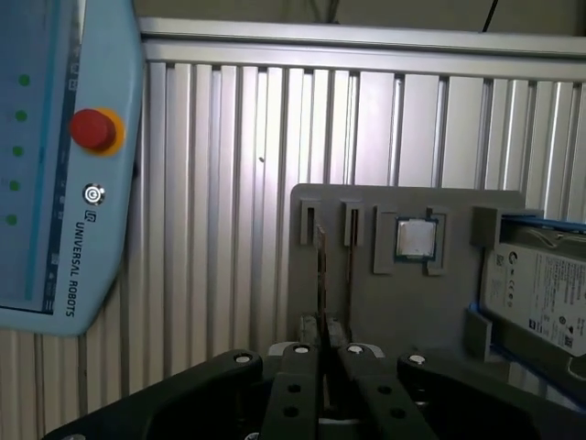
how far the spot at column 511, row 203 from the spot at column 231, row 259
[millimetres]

255 mm or so.

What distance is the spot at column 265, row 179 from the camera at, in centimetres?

32.0 cm or so.

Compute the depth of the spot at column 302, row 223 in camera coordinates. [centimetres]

30.2 cm from the camera.

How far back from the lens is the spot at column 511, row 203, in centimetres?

31.9 cm.

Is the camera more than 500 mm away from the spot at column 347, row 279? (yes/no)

No

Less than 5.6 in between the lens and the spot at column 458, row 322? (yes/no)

No

